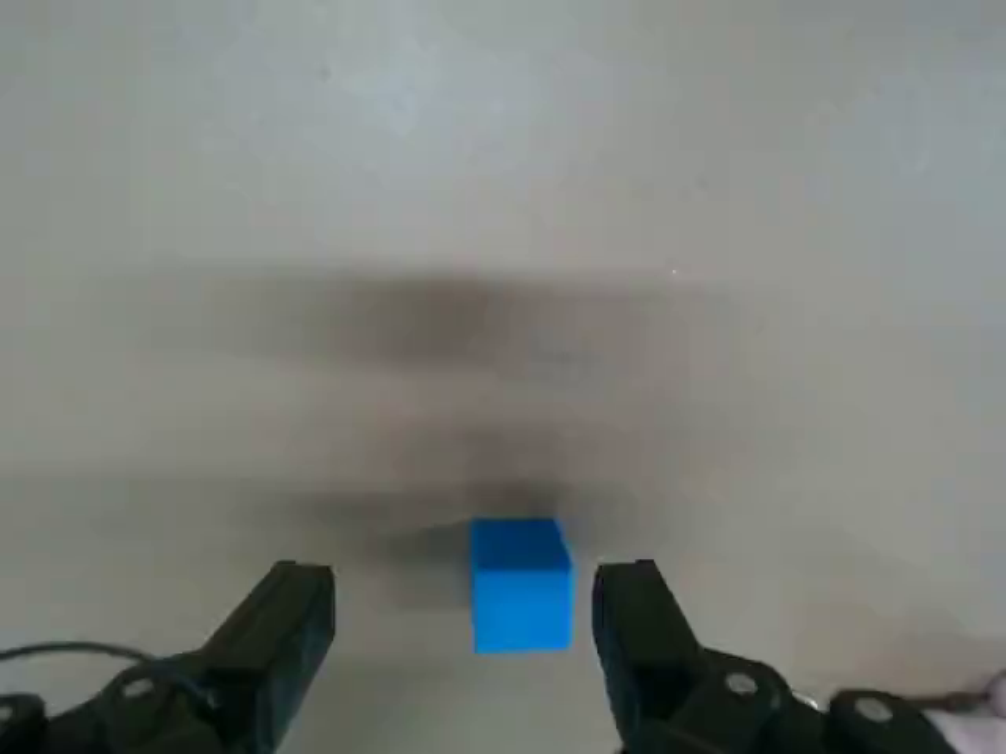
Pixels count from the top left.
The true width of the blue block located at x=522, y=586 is 3.6 centimeters.
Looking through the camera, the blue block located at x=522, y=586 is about 20.8 centimeters away.
